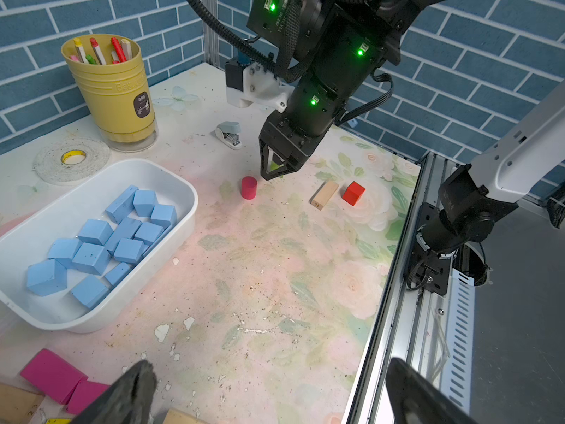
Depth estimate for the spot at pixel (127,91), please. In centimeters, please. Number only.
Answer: 39.8
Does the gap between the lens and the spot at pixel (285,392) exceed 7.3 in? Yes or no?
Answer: Yes
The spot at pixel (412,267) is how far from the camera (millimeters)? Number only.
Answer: 420
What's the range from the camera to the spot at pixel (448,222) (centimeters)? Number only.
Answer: 41.3
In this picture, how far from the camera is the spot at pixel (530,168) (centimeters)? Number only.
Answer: 31.5
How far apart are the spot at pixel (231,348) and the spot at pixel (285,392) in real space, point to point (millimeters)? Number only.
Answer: 84
